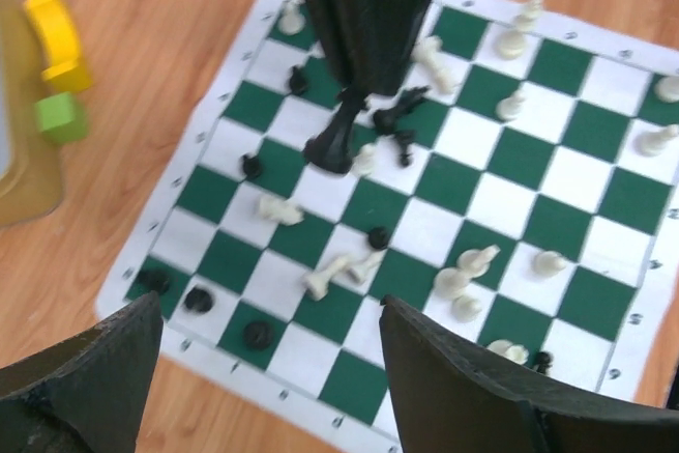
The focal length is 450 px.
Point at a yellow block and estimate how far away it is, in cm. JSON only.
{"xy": [67, 77], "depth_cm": 33.3}
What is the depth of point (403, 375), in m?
0.124
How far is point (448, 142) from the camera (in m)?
0.307
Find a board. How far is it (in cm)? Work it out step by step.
Position in the image: (533, 183)
Edges: (208, 91), (658, 328)
Span in pixels = √((658 − 208)² + (328 − 91)²) = 509 px
True span ≈ 33.6 cm
Depth = focal length × true span / span in pixels = 450 × 33.6 / 509 = 29.7 cm
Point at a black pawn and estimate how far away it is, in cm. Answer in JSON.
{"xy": [259, 331], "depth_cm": 28.8}
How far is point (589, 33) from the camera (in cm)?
31.1
